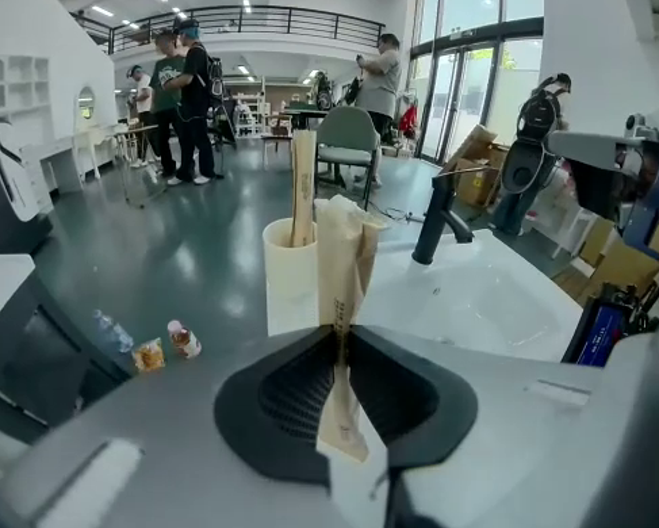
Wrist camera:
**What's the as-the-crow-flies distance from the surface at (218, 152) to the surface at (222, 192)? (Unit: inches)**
90.6 in

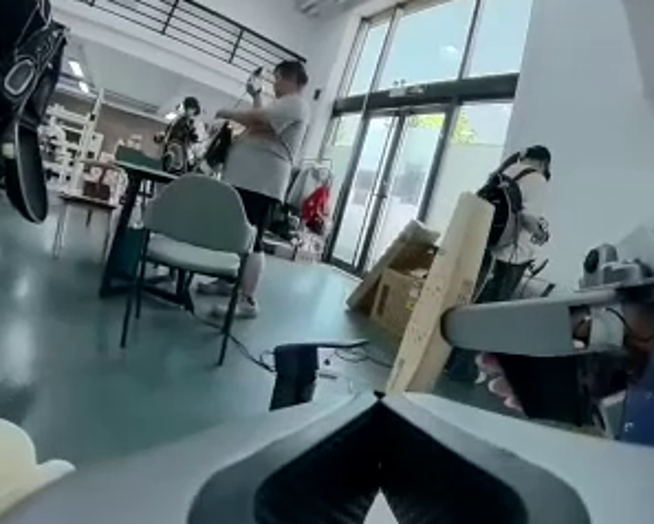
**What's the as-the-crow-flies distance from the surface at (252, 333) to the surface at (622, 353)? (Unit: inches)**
75.3 in

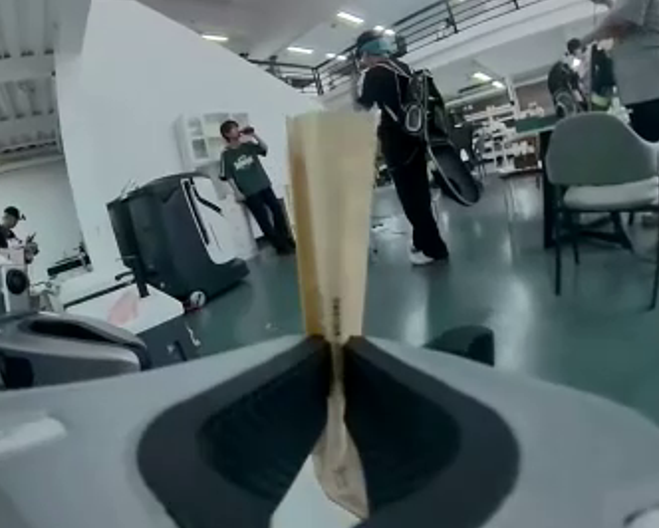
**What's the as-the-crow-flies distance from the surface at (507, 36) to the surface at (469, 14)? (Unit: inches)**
43.6 in

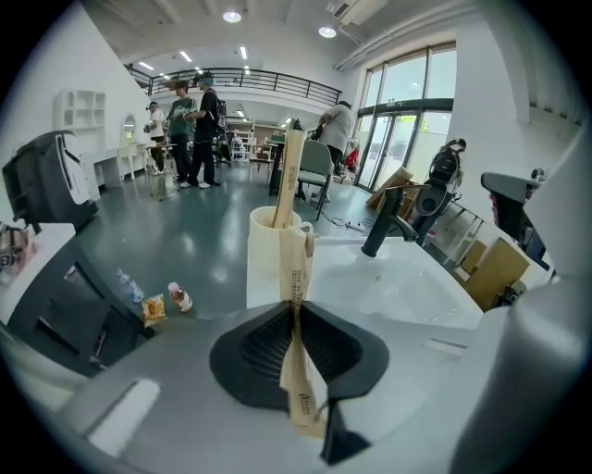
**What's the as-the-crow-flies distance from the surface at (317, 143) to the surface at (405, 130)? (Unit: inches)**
130.5 in

